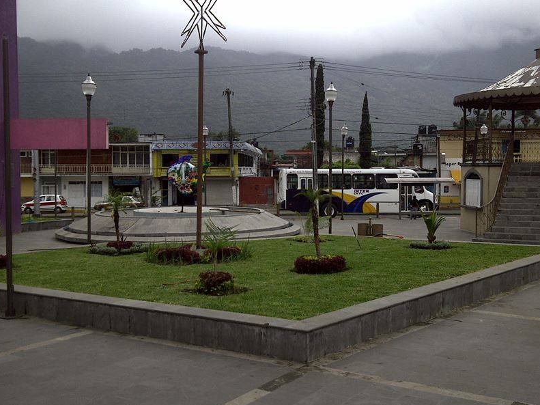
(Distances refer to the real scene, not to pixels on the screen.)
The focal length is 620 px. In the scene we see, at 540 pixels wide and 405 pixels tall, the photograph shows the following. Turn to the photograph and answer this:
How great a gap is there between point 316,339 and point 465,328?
279cm

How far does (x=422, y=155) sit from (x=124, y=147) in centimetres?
2886

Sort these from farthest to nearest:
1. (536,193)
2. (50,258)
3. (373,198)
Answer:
(373,198)
(536,193)
(50,258)

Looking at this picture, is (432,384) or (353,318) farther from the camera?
(353,318)

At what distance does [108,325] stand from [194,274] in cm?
345

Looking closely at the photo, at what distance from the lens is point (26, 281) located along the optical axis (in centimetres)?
1245

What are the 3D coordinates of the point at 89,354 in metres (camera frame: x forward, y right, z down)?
(8.12, -2.35, 1.98)

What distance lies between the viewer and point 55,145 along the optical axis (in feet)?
74.1

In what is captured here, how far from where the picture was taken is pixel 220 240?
11.1m

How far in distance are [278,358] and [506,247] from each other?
34.7 ft

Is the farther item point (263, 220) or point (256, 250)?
point (263, 220)

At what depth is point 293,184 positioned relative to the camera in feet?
128

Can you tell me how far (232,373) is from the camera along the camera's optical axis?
7.18m

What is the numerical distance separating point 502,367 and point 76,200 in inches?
2140

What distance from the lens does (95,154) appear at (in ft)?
189

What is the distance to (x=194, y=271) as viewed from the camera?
13.2 metres

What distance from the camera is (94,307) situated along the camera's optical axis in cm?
970

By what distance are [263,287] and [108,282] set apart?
325 cm

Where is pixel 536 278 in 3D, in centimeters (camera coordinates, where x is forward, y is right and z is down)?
(1344, 589, 167)

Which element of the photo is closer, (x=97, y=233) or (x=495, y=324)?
(x=495, y=324)

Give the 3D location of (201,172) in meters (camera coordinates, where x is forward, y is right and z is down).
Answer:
(15.42, -1.72, -0.75)

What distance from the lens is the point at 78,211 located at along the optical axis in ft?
159

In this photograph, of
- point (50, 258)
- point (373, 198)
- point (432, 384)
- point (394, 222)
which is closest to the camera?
point (432, 384)
